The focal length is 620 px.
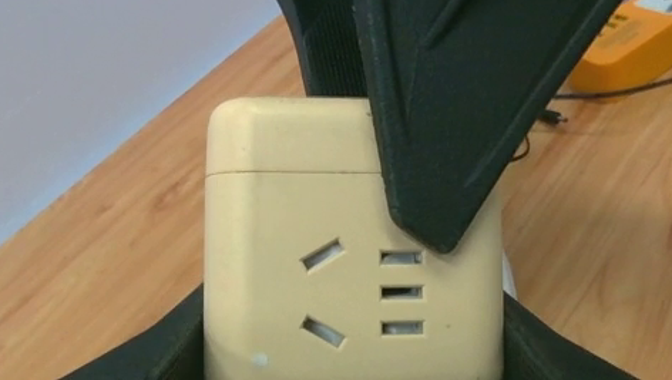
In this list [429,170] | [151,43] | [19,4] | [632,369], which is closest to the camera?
[429,170]

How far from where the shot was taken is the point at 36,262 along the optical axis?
54.1 cm

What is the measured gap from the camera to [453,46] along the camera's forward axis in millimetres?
107

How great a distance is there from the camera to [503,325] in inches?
4.41

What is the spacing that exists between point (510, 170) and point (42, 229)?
436 mm

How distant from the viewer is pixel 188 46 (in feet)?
2.351

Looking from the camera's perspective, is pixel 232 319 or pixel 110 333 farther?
pixel 110 333

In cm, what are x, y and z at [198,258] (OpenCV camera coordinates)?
(-9.9, 5.0, 45.1)

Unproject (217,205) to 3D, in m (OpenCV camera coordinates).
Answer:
(-0.021, 0.003, 0.110)

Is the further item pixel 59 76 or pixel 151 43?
pixel 151 43

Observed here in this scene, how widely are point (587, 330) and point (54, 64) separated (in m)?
0.550

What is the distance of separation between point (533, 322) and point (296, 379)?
0.146 feet

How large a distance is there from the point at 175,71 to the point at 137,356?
2.136 feet

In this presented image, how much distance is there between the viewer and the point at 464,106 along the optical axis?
0.349 ft

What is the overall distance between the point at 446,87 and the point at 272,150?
3.2 centimetres

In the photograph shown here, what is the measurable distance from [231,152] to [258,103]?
1.0 centimetres

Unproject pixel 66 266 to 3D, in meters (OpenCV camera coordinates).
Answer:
(-0.223, 0.064, 0.517)

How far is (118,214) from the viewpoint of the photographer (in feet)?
1.807

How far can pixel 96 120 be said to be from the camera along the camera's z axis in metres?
0.656

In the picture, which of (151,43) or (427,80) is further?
(151,43)

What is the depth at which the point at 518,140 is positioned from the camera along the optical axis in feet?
0.351

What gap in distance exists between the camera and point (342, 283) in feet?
0.350

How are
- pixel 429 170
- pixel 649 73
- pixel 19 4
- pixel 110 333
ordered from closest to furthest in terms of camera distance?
pixel 429 170, pixel 649 73, pixel 110 333, pixel 19 4
